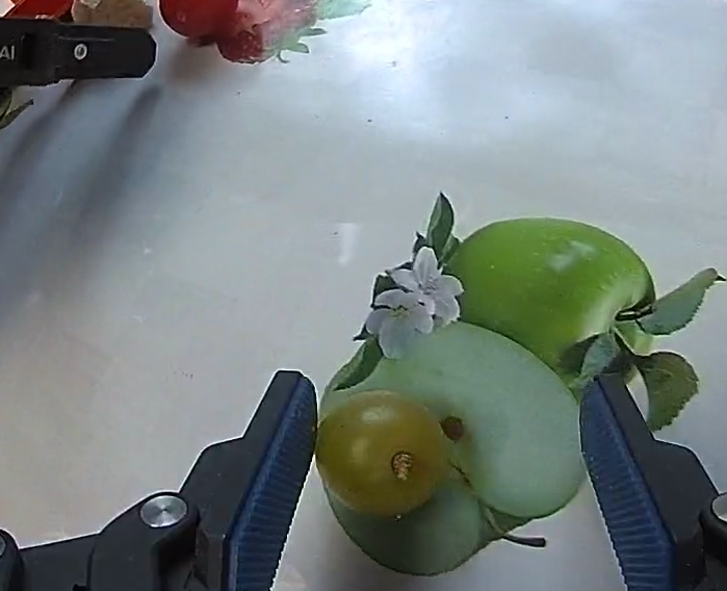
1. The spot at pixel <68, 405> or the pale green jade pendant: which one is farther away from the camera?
There isn't a pale green jade pendant in this view.
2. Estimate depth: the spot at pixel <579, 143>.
About 16.3 centimetres from the camera.
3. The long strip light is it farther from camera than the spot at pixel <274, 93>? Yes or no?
I'd need a view that shows the long strip light, and this one doesn't.
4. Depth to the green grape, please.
The depth is 11.8 centimetres.
